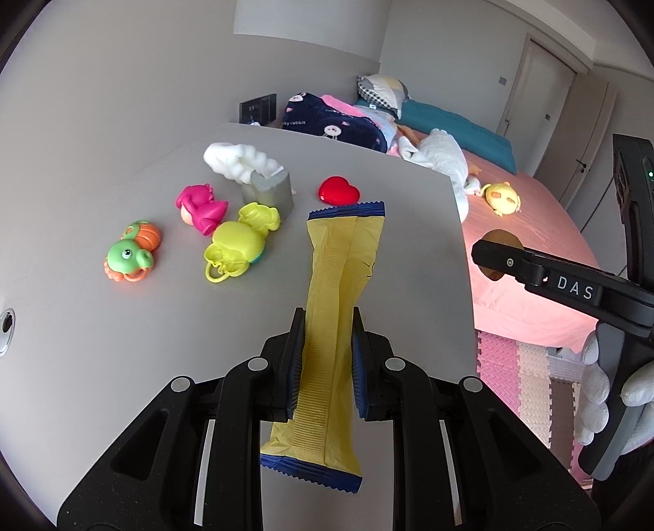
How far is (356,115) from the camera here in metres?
0.665

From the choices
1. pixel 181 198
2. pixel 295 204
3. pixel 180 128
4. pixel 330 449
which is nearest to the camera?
pixel 330 449

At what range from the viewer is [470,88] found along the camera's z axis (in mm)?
2029

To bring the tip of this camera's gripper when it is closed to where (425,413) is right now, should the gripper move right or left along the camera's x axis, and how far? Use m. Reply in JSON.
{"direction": "right", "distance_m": 0.026}

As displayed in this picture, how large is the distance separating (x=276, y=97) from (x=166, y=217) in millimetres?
589

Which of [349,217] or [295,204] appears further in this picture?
[295,204]

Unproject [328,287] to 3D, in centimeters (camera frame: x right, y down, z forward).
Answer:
(0.0, 1.2, 11.4)

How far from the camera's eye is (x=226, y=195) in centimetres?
28.1

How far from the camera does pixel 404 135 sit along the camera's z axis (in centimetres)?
149.5

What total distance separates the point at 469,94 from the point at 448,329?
3.107m

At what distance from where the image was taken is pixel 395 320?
7.81 inches

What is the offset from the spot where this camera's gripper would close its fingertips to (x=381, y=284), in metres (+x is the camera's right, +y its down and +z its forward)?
(0.047, -0.014, 0.093)

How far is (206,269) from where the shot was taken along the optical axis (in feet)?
0.652

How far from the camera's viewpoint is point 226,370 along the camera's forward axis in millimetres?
149

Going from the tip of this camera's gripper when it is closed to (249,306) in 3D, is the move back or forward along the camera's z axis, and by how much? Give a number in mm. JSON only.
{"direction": "forward", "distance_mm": 56}

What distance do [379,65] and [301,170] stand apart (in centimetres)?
273.4

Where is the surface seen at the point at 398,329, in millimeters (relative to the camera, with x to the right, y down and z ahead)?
(56, 55, 193)

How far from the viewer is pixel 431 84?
215.6cm

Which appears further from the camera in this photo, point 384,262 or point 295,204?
point 295,204

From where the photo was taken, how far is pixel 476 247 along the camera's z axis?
0.528ft

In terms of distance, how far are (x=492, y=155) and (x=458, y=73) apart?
1331 millimetres

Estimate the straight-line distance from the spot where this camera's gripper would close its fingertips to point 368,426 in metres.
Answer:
0.077

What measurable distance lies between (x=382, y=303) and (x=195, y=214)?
0.188 meters

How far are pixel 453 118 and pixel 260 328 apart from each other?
6.906ft

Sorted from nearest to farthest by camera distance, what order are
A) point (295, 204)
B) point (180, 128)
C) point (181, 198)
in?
point (181, 198), point (295, 204), point (180, 128)

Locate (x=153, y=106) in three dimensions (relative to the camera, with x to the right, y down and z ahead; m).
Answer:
(-0.282, -0.248, 0.275)

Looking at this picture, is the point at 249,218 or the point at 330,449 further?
the point at 249,218
